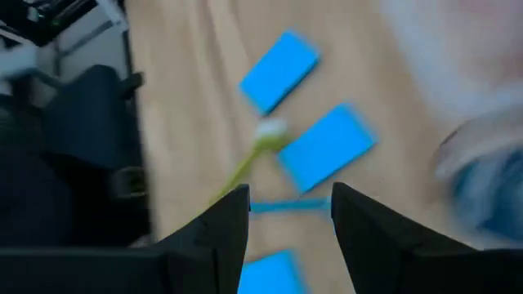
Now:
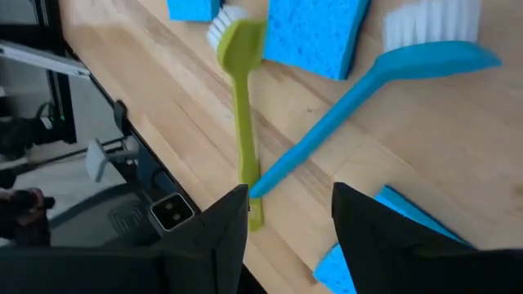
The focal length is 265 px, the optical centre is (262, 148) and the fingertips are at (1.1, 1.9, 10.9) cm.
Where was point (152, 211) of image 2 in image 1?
[124, 174]
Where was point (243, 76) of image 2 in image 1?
[260, 153]
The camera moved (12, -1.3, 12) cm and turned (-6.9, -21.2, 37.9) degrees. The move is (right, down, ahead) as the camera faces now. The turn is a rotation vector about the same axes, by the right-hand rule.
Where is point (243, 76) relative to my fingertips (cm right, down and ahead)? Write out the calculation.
Same point in image 1: (260, 153)
Lens distortion: small
With the camera's turn undone = (260, 153) rotated by (6.9, 21.2, -37.9) degrees = (348, 89)
Disparity in x = 348 − 243 = 105 px
Pixels from centre = 348 − 262 = 86 px
Depth = (focal length × move right − pixels from centre × move ahead) ÷ disparity = (265 × 12 − 86 × 12) ÷ 105 = (3180 − 1032) ÷ 105 = 2148 ÷ 105 = 20.5 cm
Right of the camera = (x − centre x) × depth ÷ focal length = (243 − 262) × 20.5 ÷ 265 = -1.5 cm
Down from the camera = (y − centre y) × depth ÷ focal length = (76 − 148) × 20.5 ÷ 265 = -5.6 cm
From the fingertips = (right, down, depth) − fingertips = (-1.5, -5.6, 20.5) − (1.1, 1.9, 10.9) = (-2.6, -7.5, 9.6) cm
Between the fingers? no
